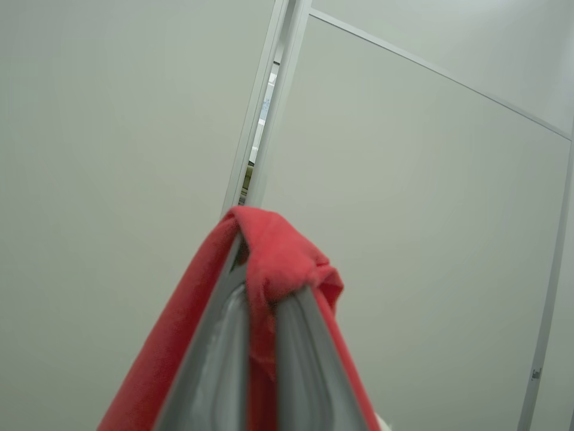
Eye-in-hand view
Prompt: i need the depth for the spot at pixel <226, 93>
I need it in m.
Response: 0.594

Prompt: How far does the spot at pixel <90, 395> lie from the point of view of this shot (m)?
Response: 0.510

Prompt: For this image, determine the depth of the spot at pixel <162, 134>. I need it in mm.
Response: 550

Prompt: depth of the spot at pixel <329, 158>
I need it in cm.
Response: 67.2

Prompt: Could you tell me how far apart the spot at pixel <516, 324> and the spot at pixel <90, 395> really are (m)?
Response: 1.141

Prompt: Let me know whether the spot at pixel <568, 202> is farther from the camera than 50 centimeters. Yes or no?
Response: Yes

